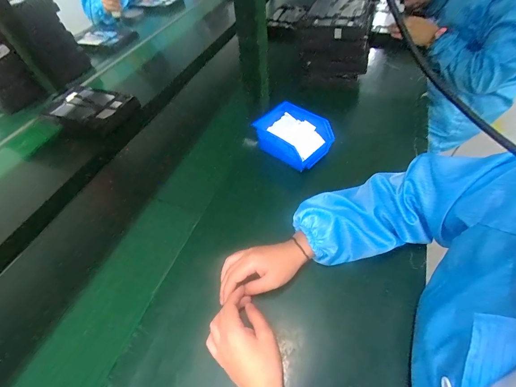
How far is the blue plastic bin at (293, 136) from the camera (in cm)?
59.1
